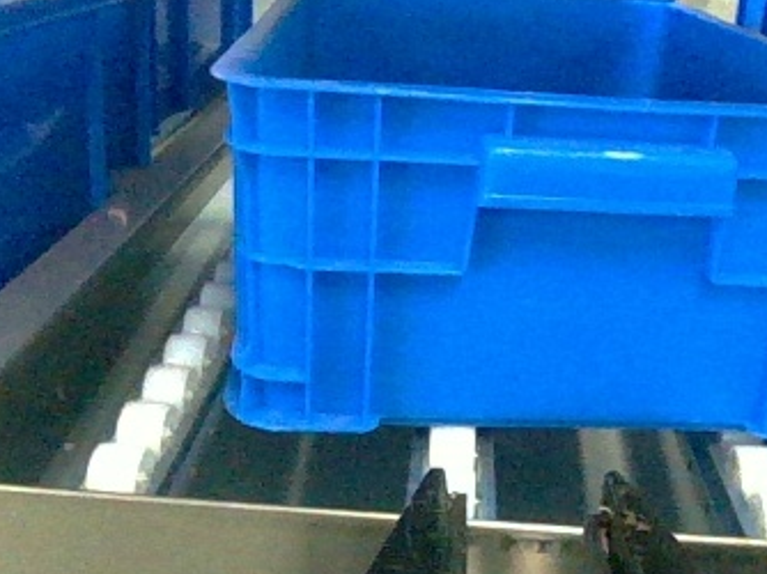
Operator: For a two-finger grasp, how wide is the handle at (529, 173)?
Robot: about 2.7 centimeters
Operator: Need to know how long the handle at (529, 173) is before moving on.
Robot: about 10.2 centimeters
